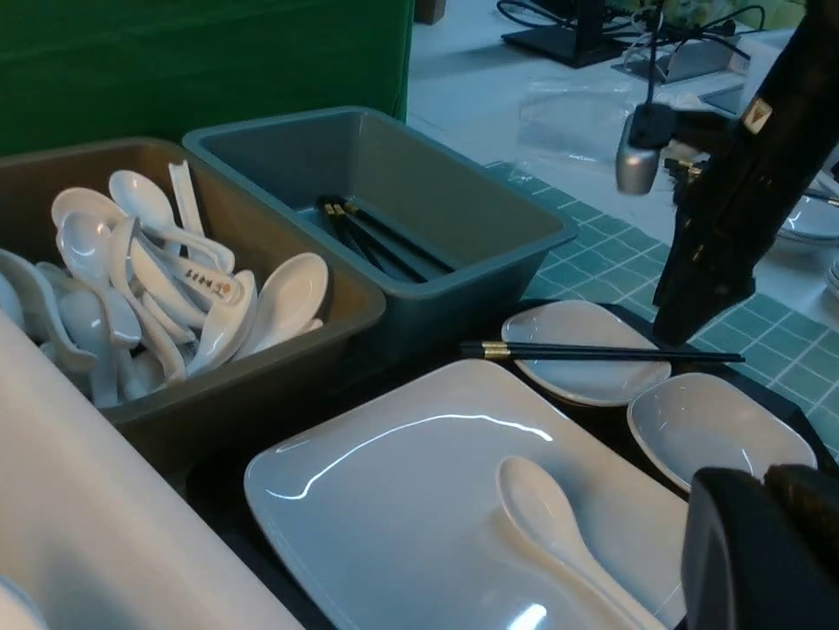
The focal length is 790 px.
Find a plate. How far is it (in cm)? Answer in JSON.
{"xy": [372, 495], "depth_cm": 51.0}
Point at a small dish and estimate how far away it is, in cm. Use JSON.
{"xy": [703, 427], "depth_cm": 62.6}
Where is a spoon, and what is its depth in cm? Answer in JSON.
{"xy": [229, 322], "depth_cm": 54.7}
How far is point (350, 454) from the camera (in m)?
0.532
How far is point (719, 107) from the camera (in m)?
1.405
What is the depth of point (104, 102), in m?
0.664
